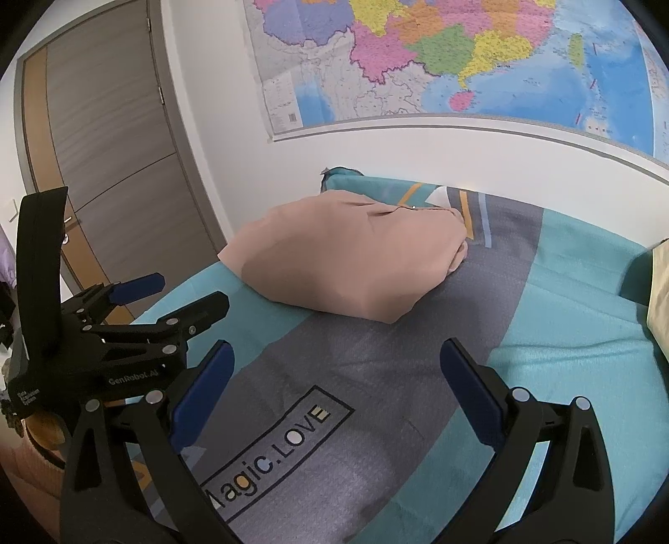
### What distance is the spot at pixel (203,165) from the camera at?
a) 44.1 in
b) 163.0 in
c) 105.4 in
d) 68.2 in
a) 44.1 in

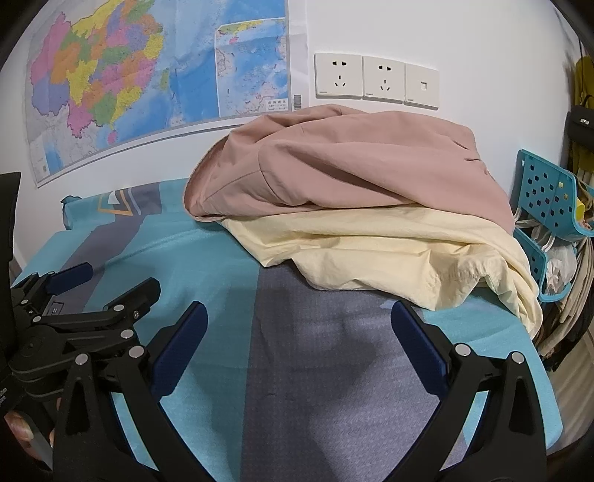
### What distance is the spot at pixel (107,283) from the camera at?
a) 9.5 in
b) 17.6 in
a) 9.5 in

